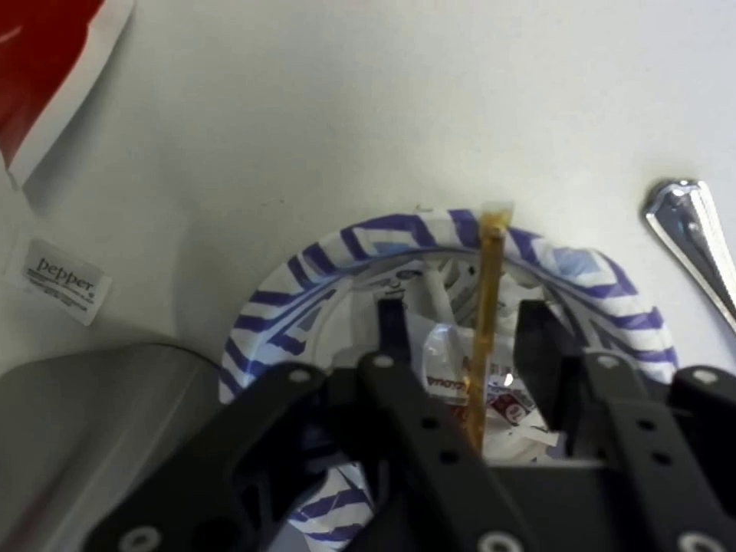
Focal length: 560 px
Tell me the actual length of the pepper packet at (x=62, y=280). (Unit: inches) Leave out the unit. 1.5
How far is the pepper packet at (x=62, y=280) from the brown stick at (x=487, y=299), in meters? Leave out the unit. 0.162
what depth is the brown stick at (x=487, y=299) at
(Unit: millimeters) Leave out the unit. 158
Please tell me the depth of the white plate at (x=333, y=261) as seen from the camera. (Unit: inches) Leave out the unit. 6.4
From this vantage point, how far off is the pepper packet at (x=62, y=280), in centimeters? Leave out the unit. 21.7
